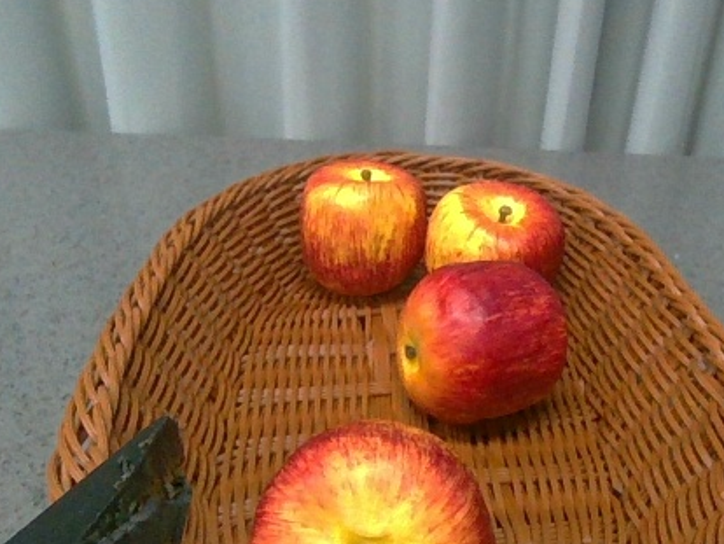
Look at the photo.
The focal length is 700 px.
Is the surface at (x=98, y=373) set back farther from the camera than the surface at (x=207, y=359)? Answer yes or no.
No.
Is the surface at (x=445, y=399) set back farther from the camera than the surface at (x=345, y=525)? Answer yes or no.
Yes.
Is the surface at (x=604, y=523) set back farther from the camera than the surface at (x=354, y=56)? Answer yes or no.
No.
distance from the surface at (x=345, y=525) to the surface at (x=445, y=399)?
11.6 centimetres.
depth from camera for the surface at (x=240, y=35)
65.7 centimetres.
Determine the distance from the surface at (x=604, y=523) to the surface at (x=354, y=56).
50.7 centimetres.
Using depth, how far is the surface at (x=207, y=359) from the surface at (x=98, y=373)?
7.3 centimetres.
